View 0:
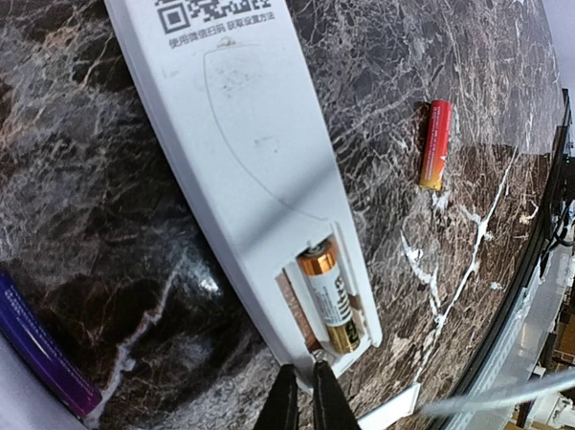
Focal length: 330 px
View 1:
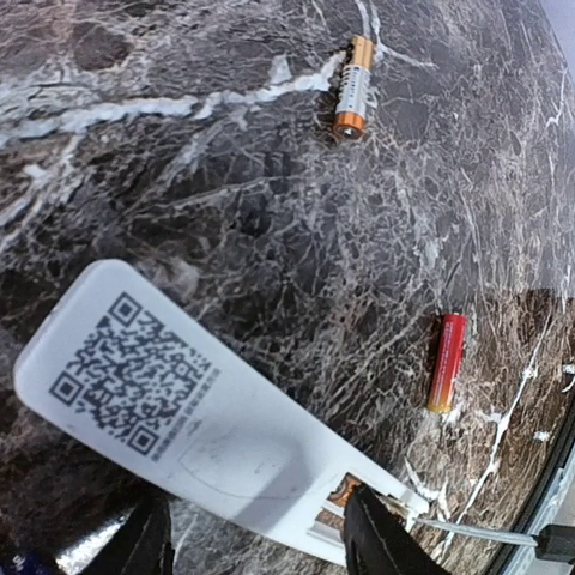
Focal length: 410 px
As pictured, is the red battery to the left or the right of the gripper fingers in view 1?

right

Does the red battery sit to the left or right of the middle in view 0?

right

